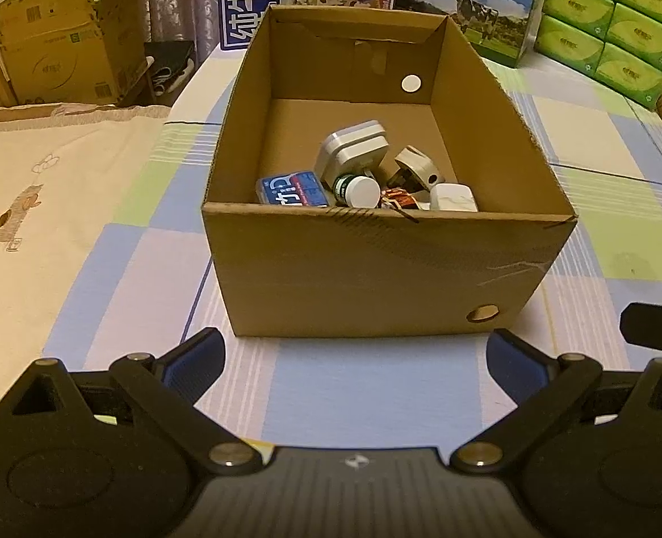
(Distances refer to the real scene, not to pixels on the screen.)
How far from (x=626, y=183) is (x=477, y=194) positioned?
0.263m

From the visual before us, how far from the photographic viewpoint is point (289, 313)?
0.904ft

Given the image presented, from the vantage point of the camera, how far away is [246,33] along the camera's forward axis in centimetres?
57.1

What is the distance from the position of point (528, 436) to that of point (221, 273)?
205 millimetres

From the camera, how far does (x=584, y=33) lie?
0.576 metres

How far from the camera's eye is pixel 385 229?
21.6cm

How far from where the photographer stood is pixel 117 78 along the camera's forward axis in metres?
1.025

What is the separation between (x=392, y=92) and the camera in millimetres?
494

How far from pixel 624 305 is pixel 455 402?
0.203 meters

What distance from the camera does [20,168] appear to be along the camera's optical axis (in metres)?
0.828

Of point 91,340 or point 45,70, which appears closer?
point 91,340

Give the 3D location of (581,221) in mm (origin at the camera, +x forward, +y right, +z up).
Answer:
(399, 270, 46)

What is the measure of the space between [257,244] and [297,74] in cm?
33.7

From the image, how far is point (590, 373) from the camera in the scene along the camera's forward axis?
0.080 m

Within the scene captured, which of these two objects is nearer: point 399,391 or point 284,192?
point 399,391

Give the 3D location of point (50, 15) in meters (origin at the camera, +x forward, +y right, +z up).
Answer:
(0.811, -0.787, 0.659)

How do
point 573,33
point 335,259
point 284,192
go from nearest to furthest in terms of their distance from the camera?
point 335,259 < point 284,192 < point 573,33
